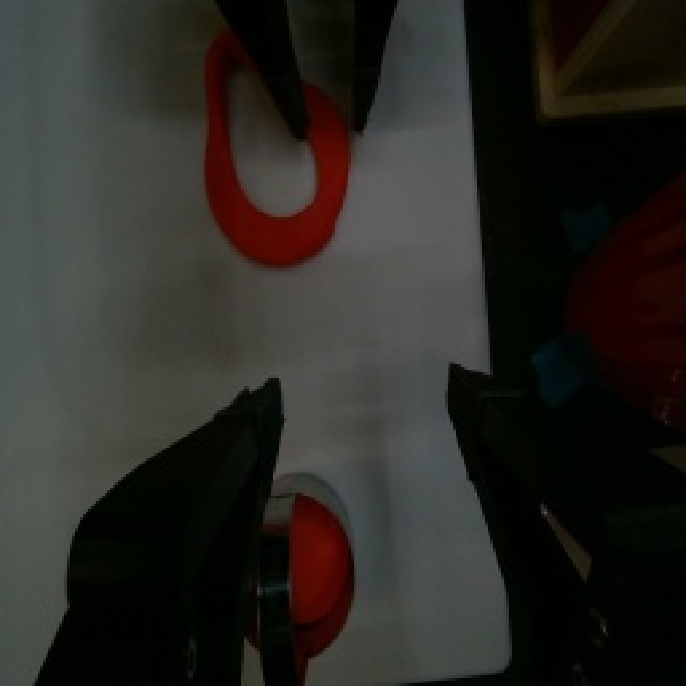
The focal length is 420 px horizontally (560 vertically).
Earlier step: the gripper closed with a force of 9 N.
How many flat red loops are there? There is one flat red loop.
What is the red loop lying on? Board
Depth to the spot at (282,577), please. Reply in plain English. It's 14.3 cm away.
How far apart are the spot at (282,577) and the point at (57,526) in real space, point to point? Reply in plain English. 14.3 cm or so.
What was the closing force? 9 N
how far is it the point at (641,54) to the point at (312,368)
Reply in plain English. 18.7 cm
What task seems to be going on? Robot grippers seem to be handling a soft-looking red piece on a work surface.
